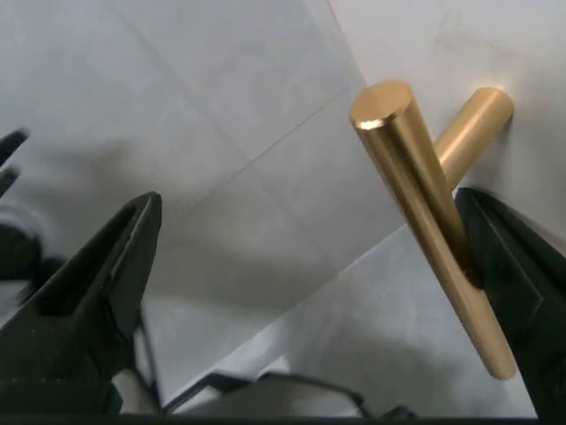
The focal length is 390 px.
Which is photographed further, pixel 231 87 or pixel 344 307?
pixel 344 307

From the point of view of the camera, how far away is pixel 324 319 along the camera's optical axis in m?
0.854

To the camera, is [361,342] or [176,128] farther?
[361,342]

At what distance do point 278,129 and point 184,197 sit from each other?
0.198m

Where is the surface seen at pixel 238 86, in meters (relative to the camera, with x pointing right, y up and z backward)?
(-0.064, 0.183, -0.563)

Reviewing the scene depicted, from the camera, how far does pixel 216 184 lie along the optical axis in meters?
0.662

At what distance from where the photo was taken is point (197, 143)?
60.9 centimetres

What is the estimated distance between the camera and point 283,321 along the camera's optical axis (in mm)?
917

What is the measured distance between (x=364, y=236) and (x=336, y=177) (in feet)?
0.607

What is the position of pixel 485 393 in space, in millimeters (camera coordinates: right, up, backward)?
(321, -287, -614)

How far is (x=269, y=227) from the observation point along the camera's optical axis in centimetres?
75.5

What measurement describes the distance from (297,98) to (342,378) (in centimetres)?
53.5

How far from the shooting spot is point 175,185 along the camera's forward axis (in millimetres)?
646

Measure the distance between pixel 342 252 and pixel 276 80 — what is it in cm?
41.9

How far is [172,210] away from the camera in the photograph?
2.216ft

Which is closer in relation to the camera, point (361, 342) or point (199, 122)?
point (199, 122)

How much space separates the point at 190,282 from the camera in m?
0.793

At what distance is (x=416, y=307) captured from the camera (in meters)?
0.751

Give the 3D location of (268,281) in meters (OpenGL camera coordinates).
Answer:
(-0.031, -0.150, -0.848)

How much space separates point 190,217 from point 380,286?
41.7 cm

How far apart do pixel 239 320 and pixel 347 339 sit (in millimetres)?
254
